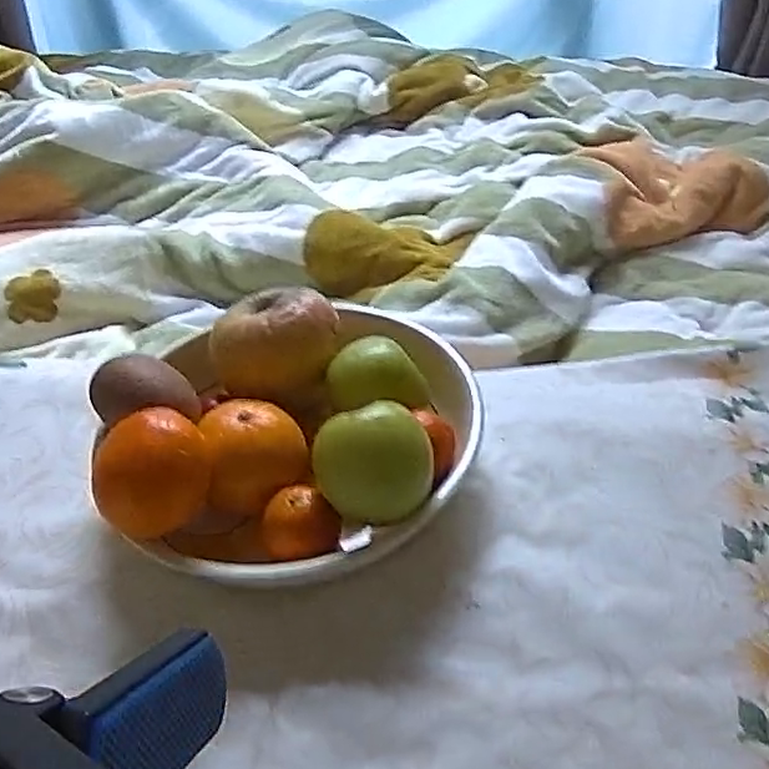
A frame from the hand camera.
**For someone standing opposite the camera and facing it, is the smooth green apple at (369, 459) to their left or right of the kiwi?
[A] right
[B] left**
B

**If someone pokes the right side of the kiwi from the camera's perspective, does it slide closer or farther with respect to the smooth green apple?
[A] closer
[B] farther**
B

